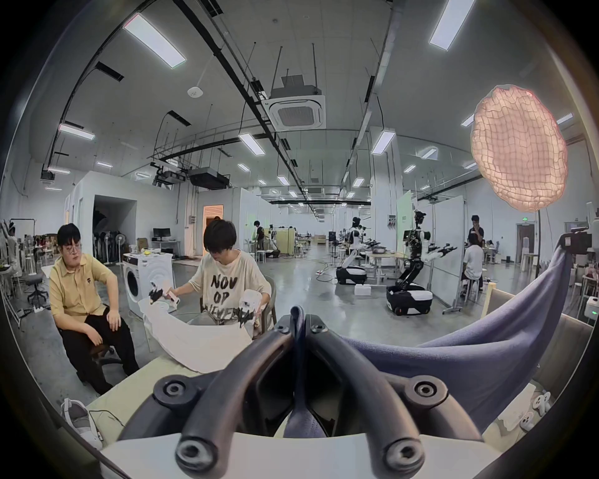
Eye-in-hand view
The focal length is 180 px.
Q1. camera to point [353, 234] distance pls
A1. 3.89m

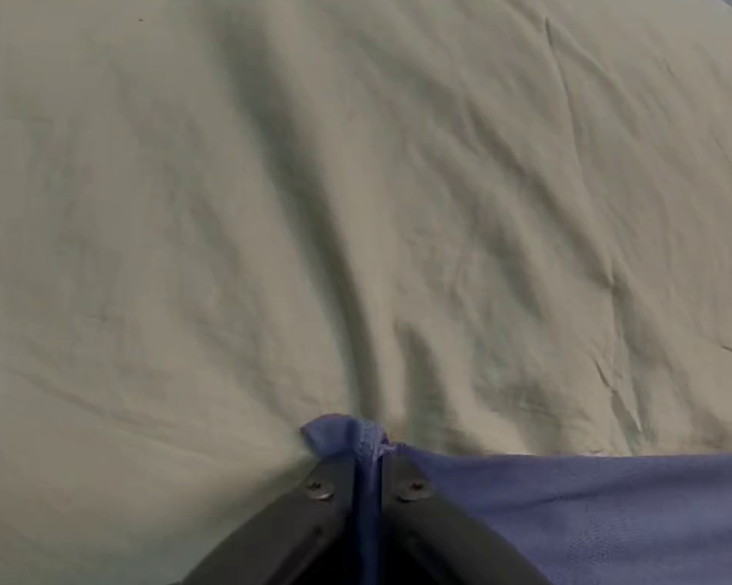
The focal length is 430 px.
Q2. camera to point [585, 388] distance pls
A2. 0.11m

